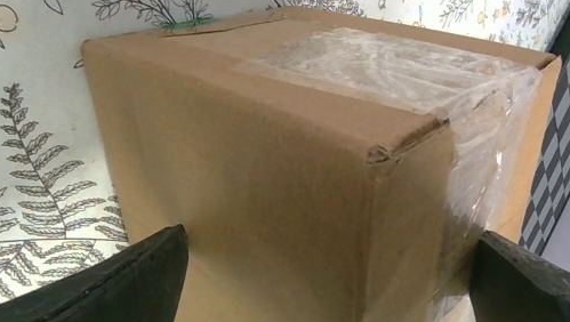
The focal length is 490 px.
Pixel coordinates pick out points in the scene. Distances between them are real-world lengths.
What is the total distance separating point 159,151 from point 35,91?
46mm

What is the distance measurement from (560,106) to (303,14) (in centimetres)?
41.6

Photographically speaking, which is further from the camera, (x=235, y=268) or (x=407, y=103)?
(x=235, y=268)

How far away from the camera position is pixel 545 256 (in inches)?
27.71

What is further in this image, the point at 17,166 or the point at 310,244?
the point at 17,166

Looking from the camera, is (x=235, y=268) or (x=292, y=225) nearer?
(x=292, y=225)

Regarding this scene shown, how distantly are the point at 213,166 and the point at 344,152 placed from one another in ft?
0.152

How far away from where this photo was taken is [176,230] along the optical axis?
13.8cm

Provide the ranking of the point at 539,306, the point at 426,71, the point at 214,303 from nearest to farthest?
the point at 539,306
the point at 426,71
the point at 214,303

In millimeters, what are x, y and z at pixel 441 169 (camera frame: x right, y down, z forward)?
(33, 2, 101)

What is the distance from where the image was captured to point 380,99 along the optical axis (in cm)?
10.5

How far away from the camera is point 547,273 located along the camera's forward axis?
0.317ft

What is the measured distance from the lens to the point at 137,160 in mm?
160

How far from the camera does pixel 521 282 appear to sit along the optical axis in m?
0.100

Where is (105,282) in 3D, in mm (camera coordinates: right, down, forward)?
(-34, 23, 97)

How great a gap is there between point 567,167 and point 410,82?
60.3 centimetres

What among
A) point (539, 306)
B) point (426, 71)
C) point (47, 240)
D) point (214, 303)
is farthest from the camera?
point (47, 240)

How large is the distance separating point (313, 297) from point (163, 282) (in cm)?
4.0

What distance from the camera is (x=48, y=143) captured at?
166 millimetres

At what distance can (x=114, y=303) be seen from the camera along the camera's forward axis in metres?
0.098

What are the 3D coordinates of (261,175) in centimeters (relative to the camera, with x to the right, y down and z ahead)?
(-0.5, 0.3, 11.0)

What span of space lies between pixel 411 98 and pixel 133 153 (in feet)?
0.309

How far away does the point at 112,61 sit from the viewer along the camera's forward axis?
0.491 ft
